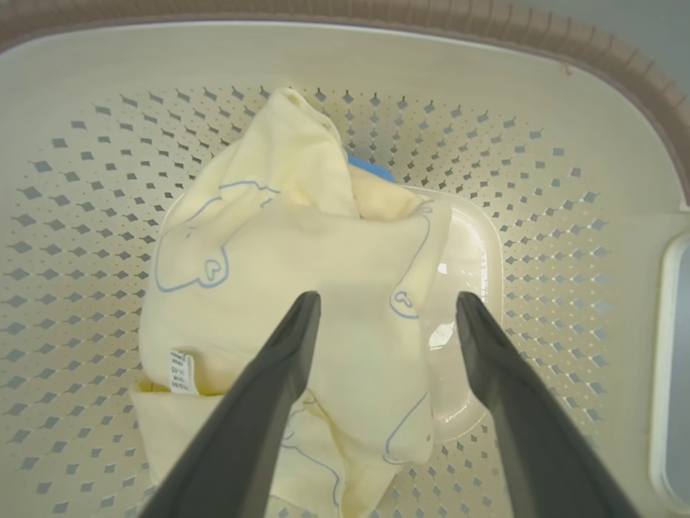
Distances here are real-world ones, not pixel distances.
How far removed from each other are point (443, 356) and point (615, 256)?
121 millimetres

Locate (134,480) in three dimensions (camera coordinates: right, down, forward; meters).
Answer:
(-0.106, 0.112, 0.190)

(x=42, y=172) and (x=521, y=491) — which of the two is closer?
(x=521, y=491)

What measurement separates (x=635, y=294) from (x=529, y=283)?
0.187ft

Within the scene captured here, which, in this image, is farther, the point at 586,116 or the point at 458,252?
the point at 458,252

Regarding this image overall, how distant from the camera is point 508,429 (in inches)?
2.59

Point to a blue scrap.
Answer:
(371, 168)

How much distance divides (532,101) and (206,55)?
13.4cm

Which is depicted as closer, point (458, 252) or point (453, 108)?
point (453, 108)

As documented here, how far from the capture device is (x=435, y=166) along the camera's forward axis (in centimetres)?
19.4

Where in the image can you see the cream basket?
(577,50)

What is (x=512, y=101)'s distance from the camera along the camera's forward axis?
0.134 metres

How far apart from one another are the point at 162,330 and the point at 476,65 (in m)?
0.169

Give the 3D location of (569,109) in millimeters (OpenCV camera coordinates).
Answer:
(83, -56, 120)

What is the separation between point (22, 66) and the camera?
0.148m

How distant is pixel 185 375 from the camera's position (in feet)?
0.521

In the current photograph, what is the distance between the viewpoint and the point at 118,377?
208 mm

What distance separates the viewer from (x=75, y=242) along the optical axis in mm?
201

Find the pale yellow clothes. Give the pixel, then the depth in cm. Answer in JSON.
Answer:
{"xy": [275, 273], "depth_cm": 14.4}

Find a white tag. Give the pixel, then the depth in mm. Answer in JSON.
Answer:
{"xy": [180, 370], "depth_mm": 160}

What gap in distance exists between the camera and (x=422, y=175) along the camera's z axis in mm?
204
